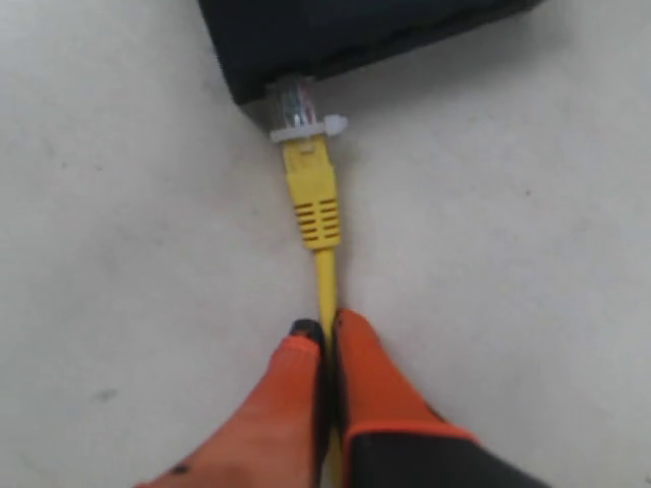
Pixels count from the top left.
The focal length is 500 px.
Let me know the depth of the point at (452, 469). About 6.0 centimetres.
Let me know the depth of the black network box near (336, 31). About 10.3 centimetres.
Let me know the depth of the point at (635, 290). About 14.4 centimetres.
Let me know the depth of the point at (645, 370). About 14.4 centimetres.
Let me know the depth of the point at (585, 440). About 14.2 centimetres.
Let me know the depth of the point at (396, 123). About 13.5 centimetres.
